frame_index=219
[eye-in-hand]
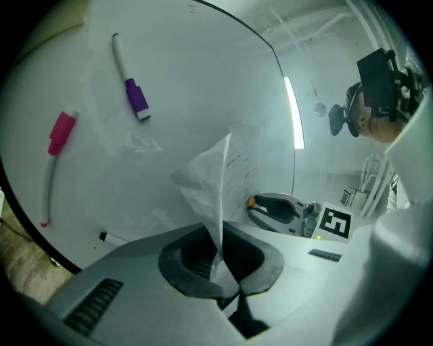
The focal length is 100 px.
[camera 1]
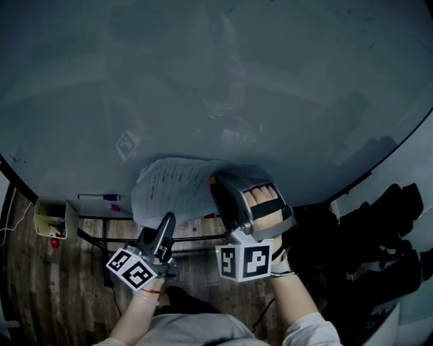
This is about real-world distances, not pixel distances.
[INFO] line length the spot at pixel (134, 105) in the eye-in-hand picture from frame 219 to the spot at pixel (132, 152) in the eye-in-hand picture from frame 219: 0.04m.
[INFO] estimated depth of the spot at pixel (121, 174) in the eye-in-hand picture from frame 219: 0.07m.
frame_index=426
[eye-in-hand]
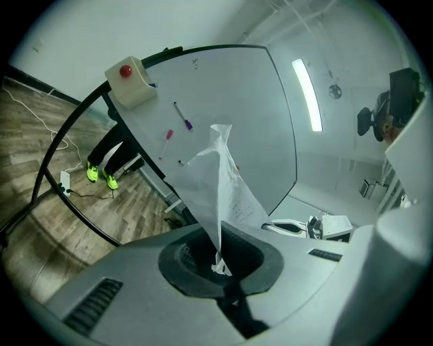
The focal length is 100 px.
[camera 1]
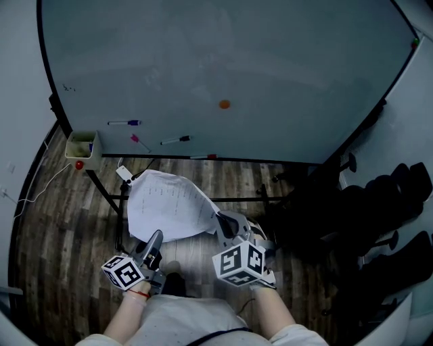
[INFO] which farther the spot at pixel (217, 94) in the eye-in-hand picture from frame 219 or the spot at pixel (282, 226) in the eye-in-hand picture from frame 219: The spot at pixel (282, 226) in the eye-in-hand picture from frame 219.
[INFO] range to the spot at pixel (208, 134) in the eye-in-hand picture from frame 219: 0.13m.
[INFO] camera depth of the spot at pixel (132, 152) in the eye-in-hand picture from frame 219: 0.08m.
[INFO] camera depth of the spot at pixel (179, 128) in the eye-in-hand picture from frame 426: 0.34m.
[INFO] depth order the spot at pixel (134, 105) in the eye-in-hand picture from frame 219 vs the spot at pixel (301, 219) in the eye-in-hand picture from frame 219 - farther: The spot at pixel (301, 219) in the eye-in-hand picture from frame 219.
